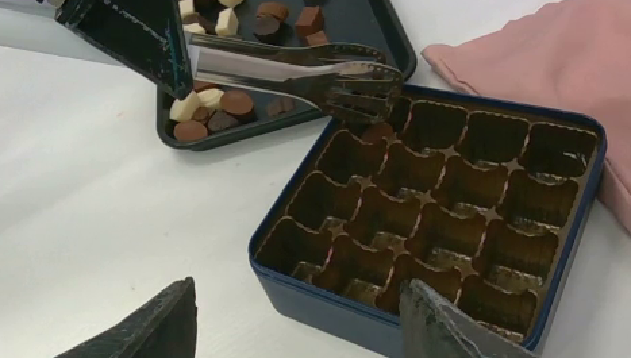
1. How far away from the viewer does pixel 126,285 sit? No need to be exact.
45 cm
2. How far away from the viewer does pixel 564,3 sit? No need to be exact.
54 cm
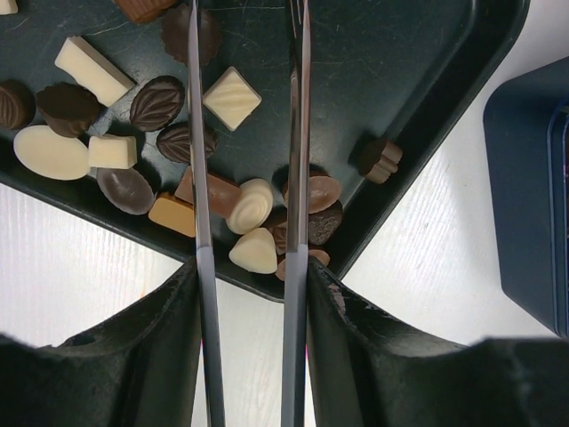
3. How far away from the viewer does pixel 176,368 sit? No need to be exact.
9 cm
4. How far away from the viewer does pixel 563,174 sit? No need to be exact.
22 cm
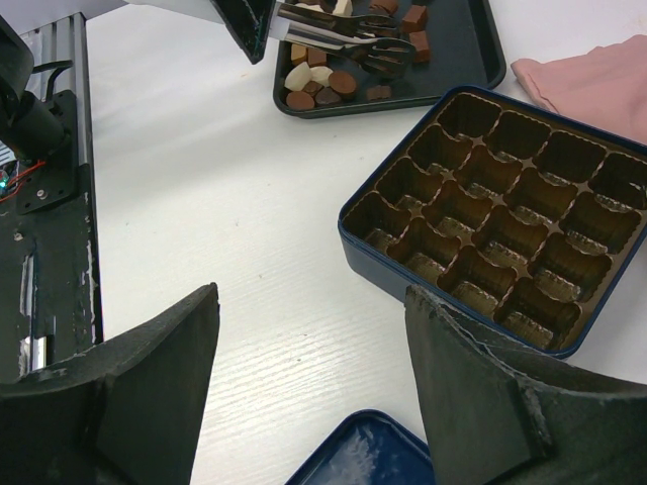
5. How far away from the viewer does pixel 466,142 sit? No need to be exact.
36 cm
6. How far away from the viewer does pixel 358,224 sit? No need to be exact.
35 cm
